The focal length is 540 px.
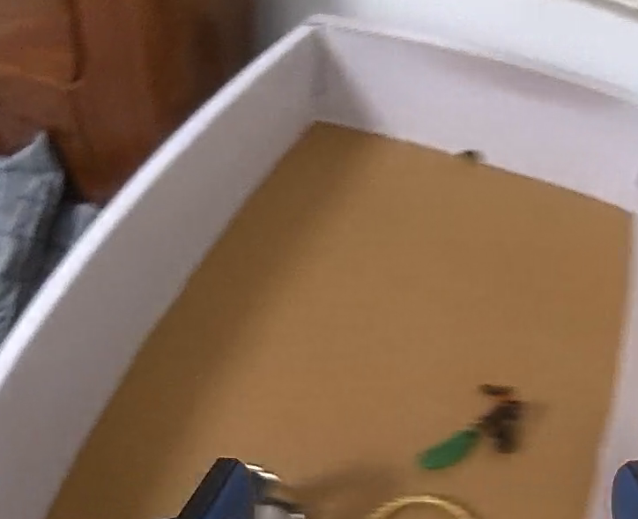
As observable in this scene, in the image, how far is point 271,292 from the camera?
368mm

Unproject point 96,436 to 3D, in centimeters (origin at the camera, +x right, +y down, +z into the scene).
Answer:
(-14.3, 10.4, 30.8)

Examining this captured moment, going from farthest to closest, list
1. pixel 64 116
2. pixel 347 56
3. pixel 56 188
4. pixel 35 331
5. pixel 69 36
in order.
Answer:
1. pixel 56 188
2. pixel 64 116
3. pixel 69 36
4. pixel 347 56
5. pixel 35 331

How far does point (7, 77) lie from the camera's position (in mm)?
600

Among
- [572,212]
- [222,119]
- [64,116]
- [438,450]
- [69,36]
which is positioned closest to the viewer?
[438,450]

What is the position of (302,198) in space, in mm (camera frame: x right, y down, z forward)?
(-13, -47, 423)

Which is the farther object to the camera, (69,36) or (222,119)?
(69,36)

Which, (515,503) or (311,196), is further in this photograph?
(311,196)

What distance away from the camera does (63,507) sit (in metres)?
0.279

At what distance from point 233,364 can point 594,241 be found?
0.279 metres

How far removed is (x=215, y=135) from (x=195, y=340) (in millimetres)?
133

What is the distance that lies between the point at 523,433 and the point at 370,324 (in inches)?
4.66

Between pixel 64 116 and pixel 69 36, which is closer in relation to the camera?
pixel 69 36

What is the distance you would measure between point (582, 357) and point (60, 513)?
1.130 ft

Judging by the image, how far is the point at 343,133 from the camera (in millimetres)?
472

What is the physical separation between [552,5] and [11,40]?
22.86 inches

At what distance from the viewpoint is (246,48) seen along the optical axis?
49.8 cm

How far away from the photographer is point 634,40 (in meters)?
0.336

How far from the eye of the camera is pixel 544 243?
0.379 m

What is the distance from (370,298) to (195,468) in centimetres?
15.7

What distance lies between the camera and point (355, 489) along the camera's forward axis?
0.911 feet

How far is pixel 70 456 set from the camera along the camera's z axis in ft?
0.964

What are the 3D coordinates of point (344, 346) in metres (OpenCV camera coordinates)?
(0.016, 0.054, 0.336)
